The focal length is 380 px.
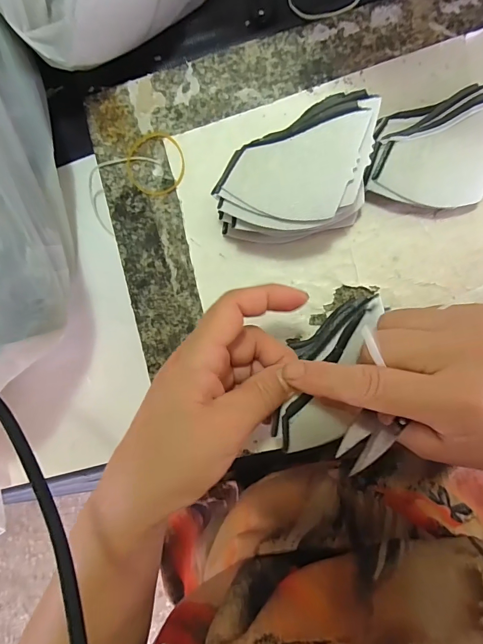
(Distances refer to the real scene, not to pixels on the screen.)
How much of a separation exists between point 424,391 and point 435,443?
3.9 cm

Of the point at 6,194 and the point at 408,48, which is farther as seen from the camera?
the point at 408,48

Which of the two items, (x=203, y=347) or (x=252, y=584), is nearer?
(x=203, y=347)

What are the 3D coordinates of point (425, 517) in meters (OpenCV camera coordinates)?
(0.148, 0.158, 0.305)

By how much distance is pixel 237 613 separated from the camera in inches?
9.18

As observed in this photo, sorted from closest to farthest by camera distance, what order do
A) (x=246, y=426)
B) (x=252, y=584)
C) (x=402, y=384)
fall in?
(x=402, y=384) < (x=246, y=426) < (x=252, y=584)

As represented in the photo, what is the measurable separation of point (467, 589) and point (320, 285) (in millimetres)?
202

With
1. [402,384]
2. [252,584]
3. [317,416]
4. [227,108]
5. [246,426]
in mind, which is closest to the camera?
[402,384]

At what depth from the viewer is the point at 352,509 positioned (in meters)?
0.31

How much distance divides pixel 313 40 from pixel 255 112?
0.06m

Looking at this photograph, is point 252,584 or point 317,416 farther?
point 252,584

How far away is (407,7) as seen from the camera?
26.7 cm

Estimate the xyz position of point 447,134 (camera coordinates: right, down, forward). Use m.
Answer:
(0.135, -0.123, 0.249)

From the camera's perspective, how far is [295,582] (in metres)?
0.24

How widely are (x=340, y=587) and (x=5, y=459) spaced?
289 millimetres

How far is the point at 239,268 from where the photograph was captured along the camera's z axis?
0.934ft

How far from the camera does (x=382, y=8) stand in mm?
269

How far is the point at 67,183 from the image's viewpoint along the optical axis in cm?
32.7

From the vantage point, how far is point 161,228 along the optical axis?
291mm

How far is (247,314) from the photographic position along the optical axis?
8.38 inches

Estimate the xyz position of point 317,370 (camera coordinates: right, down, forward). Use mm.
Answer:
(40, 26, 201)

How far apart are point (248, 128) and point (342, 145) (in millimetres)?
85

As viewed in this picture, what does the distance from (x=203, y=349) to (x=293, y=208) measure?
0.349ft
